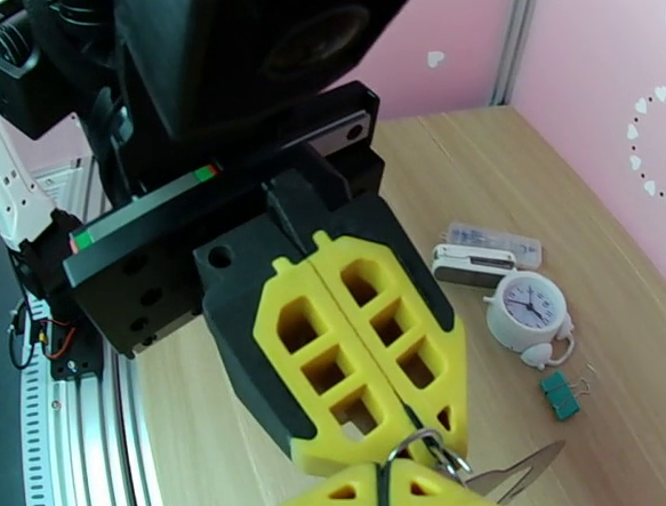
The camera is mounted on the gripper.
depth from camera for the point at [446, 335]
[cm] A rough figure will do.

11 cm

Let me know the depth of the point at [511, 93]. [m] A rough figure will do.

0.87 m

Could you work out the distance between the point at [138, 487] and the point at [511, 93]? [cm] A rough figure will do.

90 cm

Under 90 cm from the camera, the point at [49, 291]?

yes

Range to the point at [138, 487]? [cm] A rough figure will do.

39 cm

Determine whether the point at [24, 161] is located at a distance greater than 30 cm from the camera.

yes

